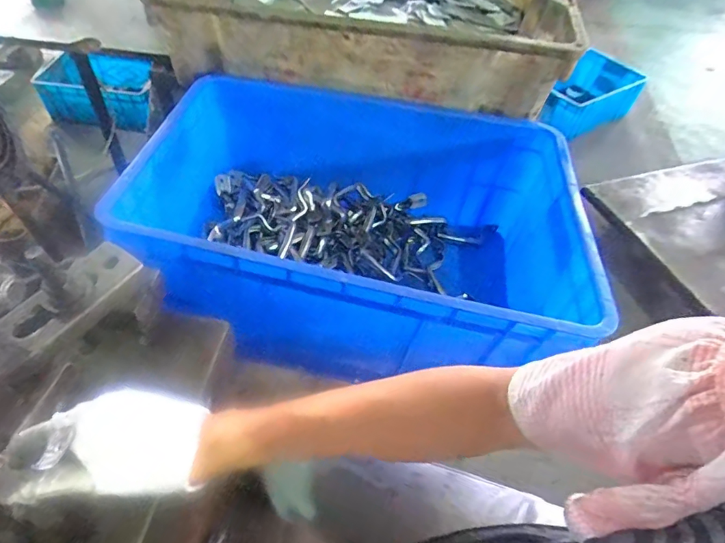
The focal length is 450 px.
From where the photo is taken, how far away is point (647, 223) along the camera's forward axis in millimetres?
1428

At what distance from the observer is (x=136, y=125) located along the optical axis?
5.794 feet

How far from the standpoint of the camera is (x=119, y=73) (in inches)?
78.51

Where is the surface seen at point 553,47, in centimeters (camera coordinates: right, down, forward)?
(22.7, -26.9, 56.1)

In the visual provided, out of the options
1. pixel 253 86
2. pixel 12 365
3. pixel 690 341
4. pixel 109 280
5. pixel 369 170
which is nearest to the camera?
pixel 690 341

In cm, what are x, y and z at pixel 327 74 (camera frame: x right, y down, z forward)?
(-5.3, -28.7, 65.8)

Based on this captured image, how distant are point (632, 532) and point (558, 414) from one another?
0.232 feet

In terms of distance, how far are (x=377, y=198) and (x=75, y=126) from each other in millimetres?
1537

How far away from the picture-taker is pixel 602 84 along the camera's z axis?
81.64 inches

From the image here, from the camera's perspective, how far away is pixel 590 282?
481 mm

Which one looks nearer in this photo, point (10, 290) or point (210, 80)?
point (10, 290)

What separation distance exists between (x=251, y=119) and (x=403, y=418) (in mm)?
560

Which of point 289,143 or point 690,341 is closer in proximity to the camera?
point 690,341

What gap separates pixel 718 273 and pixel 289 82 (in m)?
1.269

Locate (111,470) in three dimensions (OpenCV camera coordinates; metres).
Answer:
(-0.140, 0.111, 0.244)

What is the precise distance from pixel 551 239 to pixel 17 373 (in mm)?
587

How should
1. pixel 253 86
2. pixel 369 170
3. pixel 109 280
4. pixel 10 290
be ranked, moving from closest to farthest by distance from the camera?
pixel 10 290 → pixel 109 280 → pixel 253 86 → pixel 369 170

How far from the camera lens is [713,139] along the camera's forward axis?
202.5 centimetres

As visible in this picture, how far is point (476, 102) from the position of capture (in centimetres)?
66.0

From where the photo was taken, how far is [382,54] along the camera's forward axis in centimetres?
61.9

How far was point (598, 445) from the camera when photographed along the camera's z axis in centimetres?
25.4

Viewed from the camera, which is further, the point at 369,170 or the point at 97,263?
the point at 369,170

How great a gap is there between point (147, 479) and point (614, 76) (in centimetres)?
238.7
